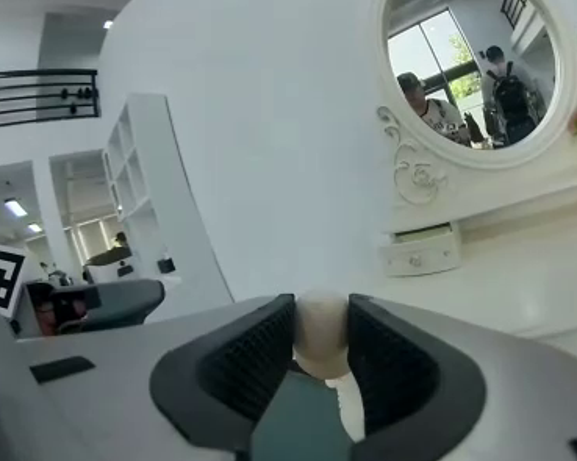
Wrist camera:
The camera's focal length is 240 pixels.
Looking at the spot at pixel x=138, y=64 and the spot at pixel x=125, y=278, the camera sits closer to the spot at pixel x=138, y=64.
Between the spot at pixel x=141, y=225 and the spot at pixel x=447, y=58, the nearer to the camera turns out to be the spot at pixel x=447, y=58.
In terms of distance to the camera, between the spot at pixel x=229, y=225 and the spot at pixel x=390, y=125 the larger belongs to the spot at pixel x=229, y=225.
Measured point to point, the spot at pixel x=229, y=225 and the spot at pixel x=141, y=225 are 3 feet apart.
